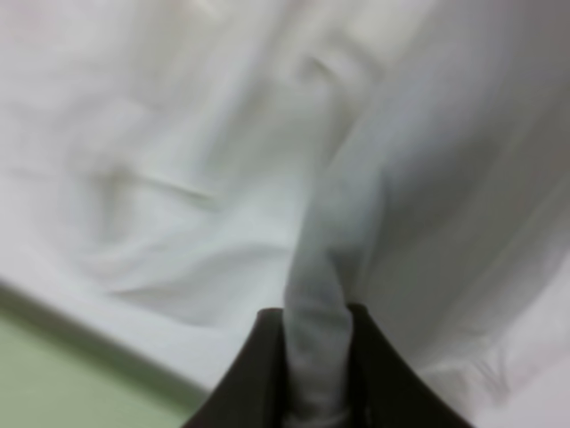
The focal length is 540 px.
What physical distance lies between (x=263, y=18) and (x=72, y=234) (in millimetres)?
95

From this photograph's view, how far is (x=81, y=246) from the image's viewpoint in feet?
0.61

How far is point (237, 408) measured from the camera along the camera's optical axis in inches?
3.28

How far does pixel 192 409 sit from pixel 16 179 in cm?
10.7

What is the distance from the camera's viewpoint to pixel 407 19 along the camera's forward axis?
16.5cm

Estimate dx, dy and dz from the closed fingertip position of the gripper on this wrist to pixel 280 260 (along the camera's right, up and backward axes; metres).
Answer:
(-0.007, 0.015, -0.063)

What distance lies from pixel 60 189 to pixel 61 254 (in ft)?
0.08

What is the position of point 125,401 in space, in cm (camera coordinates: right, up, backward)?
(-6.3, -7.0, -20.7)

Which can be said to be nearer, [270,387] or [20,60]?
[270,387]

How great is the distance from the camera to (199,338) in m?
0.20

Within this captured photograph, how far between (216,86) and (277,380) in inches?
4.10

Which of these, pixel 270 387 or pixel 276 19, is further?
pixel 276 19

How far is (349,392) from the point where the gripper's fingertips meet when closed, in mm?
23

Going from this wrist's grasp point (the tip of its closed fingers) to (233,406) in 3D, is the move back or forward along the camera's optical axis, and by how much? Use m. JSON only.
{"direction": "back", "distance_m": 0.040}

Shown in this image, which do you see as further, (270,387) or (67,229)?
(67,229)

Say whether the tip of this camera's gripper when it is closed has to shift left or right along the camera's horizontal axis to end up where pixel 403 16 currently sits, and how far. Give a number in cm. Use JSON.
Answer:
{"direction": "right", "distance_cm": 3.1}

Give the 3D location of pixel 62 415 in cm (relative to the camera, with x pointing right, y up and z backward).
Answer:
(-8.7, -7.6, -20.9)

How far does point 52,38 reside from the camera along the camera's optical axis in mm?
161

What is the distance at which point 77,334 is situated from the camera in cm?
20.0

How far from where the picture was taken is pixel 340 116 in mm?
172

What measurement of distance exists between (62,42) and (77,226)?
6.0 centimetres

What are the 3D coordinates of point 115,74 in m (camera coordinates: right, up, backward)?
(-0.053, 0.043, -0.165)

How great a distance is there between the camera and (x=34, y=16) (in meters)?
0.16

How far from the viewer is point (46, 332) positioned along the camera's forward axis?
19.8 centimetres

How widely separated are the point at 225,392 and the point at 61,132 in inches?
4.62
